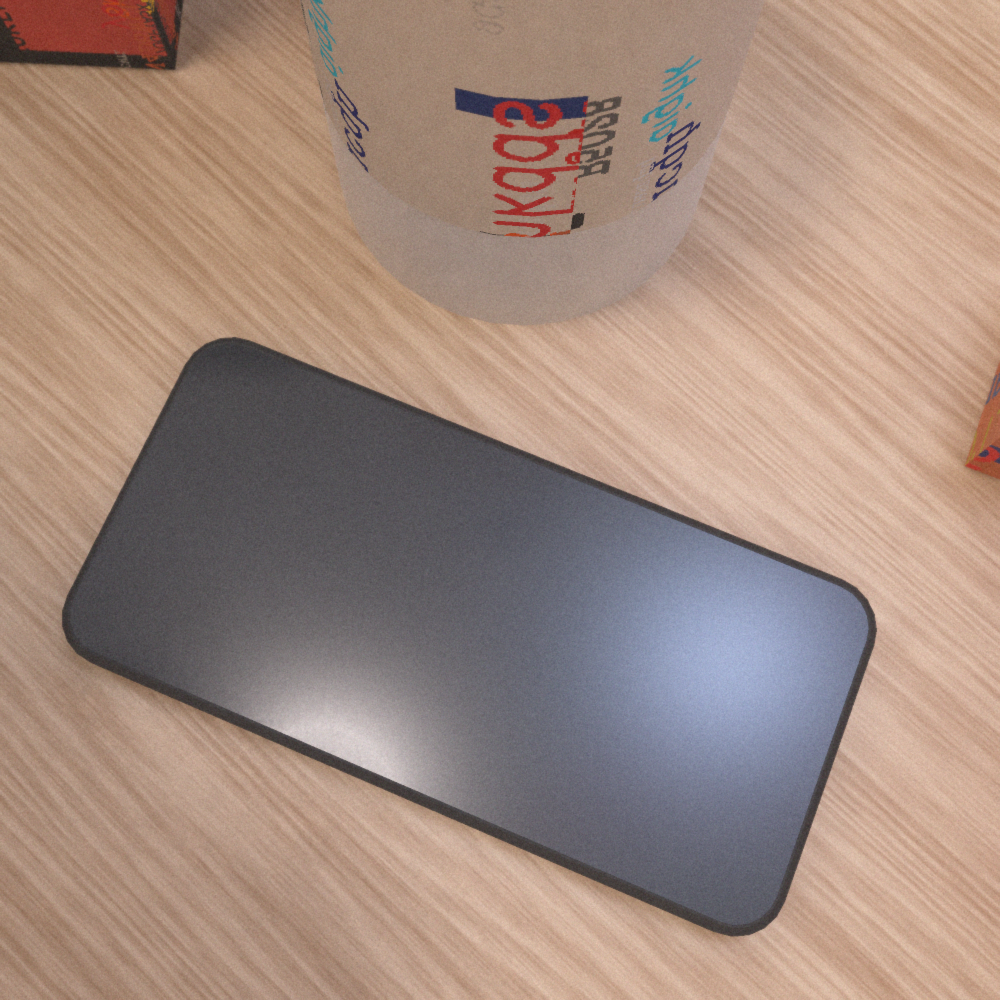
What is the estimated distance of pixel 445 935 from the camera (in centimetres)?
23.9

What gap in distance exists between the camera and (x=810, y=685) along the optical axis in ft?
0.796

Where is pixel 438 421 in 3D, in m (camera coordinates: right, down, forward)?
(-0.012, -0.015, 0.255)

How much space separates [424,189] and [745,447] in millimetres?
84

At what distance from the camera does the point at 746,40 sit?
207 millimetres

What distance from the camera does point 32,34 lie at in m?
0.271

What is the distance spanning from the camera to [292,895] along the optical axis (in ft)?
0.788

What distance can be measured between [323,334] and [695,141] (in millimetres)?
86

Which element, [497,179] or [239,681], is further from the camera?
[239,681]

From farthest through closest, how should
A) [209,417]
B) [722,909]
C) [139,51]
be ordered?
[139,51], [209,417], [722,909]

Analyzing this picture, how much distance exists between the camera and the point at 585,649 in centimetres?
24.4

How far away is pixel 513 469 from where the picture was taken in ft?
0.828

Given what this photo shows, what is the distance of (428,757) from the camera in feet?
0.783

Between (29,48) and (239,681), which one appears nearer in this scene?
(239,681)

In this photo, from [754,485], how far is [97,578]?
0.413 ft

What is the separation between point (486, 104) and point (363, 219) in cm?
7.3

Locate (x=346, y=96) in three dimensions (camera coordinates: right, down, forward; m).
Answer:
(-0.024, -0.064, 0.213)

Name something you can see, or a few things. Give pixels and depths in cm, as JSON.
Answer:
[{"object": "phone", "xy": [478, 632], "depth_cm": 24.4}]
